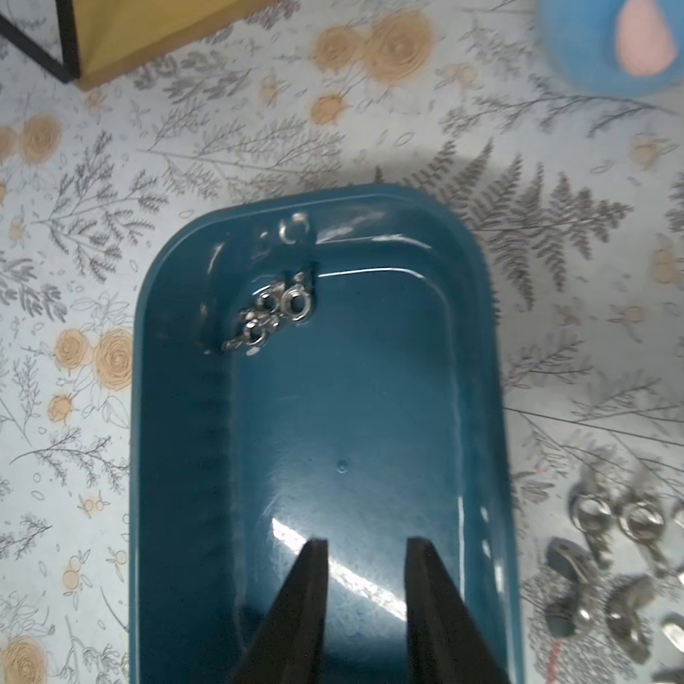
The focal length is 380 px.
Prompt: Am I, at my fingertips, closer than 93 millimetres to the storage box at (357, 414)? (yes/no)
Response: No.

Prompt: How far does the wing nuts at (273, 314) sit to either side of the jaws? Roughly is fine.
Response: Left by 6 centimetres.

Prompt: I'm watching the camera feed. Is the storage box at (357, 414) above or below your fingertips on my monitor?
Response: In the image, the storage box at (357, 414) is above the fingertips.

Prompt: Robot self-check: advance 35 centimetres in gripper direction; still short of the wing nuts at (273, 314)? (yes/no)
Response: No.

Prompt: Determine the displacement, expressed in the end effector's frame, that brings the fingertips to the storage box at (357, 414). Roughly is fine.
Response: Left by 1 centimetre; down by 4 centimetres; forward by 12 centimetres.

